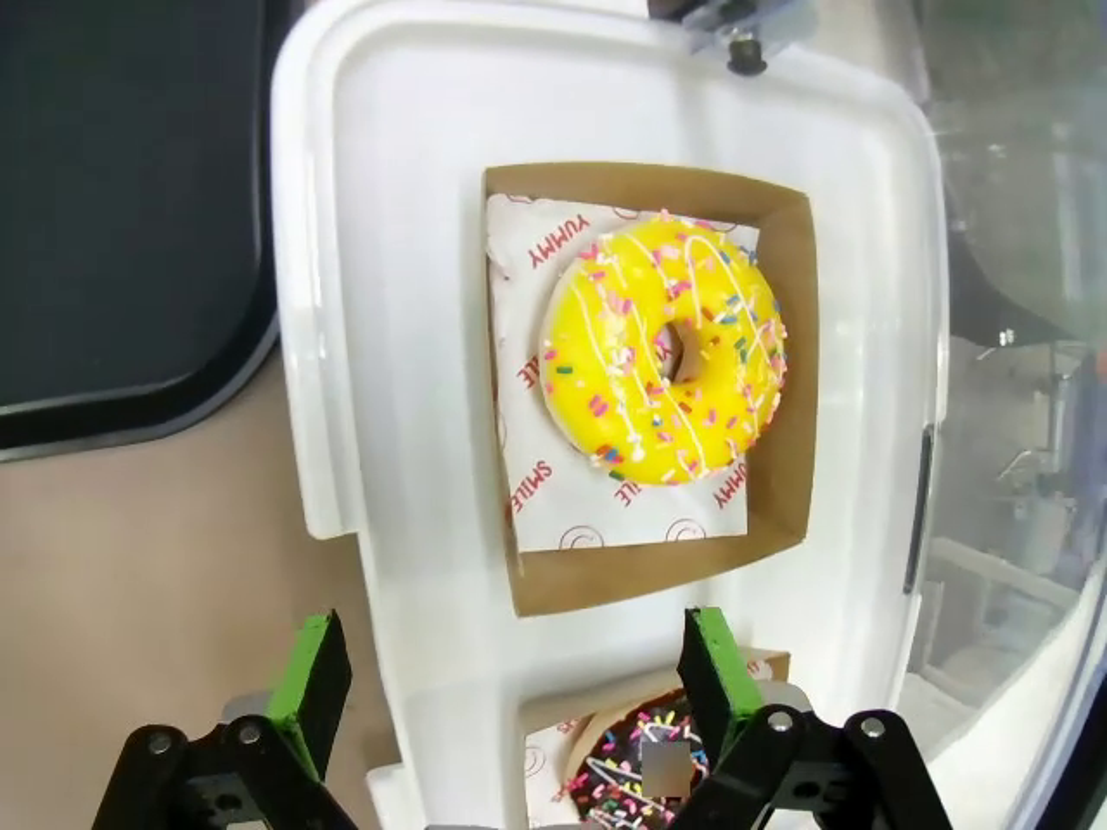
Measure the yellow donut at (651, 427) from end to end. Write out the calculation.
Physical span ≈ 8.4 cm
Endpoints: (573, 263), (751, 442)
Span in pixels = sqrt((751 - 573)^2 + (442 - 263)^2) = 252 px
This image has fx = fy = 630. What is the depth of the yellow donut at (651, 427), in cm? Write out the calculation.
Distance from the camera = focal length * physical span / span in pixels = 630 * 8.4 / 252 = 21.0 cm
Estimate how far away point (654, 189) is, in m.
0.195
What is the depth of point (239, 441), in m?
0.200
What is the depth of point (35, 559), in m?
0.192
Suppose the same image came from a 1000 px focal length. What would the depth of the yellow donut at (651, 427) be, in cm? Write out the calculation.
Distance from the camera = focal length * physical span / span in pixels = 1000 * 8.4 / 252 = 33.3 cm
